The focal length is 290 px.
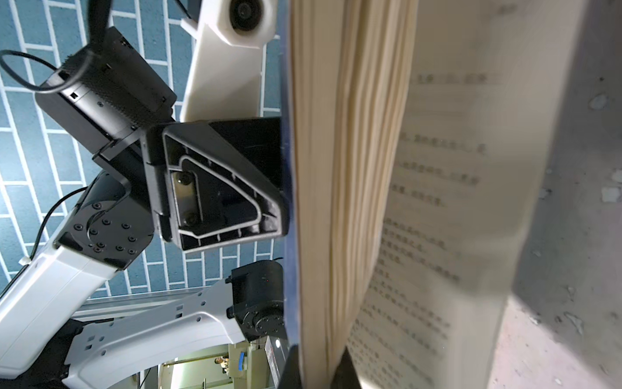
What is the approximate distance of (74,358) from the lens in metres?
0.324

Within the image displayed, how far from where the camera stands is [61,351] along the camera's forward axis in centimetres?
32.6

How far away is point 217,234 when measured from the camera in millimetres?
139

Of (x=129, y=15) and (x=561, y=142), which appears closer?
(x=561, y=142)

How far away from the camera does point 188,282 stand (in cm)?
72.6

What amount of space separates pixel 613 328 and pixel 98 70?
298 millimetres

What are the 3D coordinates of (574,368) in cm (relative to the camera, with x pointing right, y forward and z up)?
(13.5, 15.0, -8.3)

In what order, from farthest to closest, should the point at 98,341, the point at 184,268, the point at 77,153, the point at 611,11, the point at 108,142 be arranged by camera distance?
1. the point at 184,268
2. the point at 77,153
3. the point at 98,341
4. the point at 108,142
5. the point at 611,11

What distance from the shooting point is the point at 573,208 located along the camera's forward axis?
0.488 feet

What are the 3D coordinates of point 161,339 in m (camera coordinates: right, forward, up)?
(-0.165, 0.332, -0.150)

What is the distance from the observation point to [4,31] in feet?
1.450

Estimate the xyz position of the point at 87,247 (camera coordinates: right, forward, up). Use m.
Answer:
(-0.176, 0.235, -0.039)

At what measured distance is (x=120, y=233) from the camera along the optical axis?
232 mm

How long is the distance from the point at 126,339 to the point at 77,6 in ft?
1.518

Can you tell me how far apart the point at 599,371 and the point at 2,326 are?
0.422 m

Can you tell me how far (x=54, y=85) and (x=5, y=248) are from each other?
607 mm

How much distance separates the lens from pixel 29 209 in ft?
1.823

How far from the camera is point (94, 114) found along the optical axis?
7.44 inches

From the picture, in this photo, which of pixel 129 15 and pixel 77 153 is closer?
pixel 129 15

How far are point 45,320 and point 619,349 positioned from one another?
401mm

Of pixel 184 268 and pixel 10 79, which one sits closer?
pixel 10 79

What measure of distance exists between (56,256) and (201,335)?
16.5 centimetres

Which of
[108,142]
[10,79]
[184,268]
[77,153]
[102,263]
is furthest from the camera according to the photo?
[184,268]
